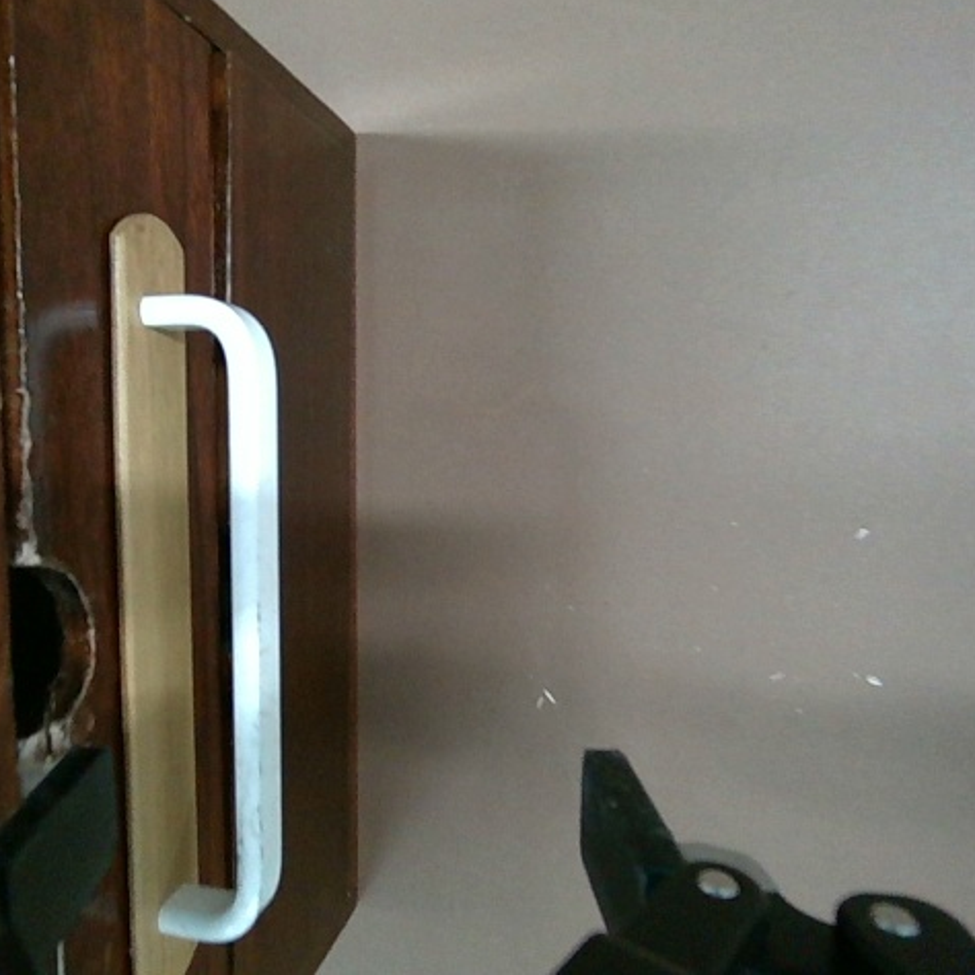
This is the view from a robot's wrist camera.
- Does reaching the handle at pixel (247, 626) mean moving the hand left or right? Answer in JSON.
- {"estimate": "left"}
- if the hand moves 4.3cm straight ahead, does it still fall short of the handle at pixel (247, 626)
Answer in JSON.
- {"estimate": false}
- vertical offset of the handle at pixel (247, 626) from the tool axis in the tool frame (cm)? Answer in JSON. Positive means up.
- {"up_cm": 3}
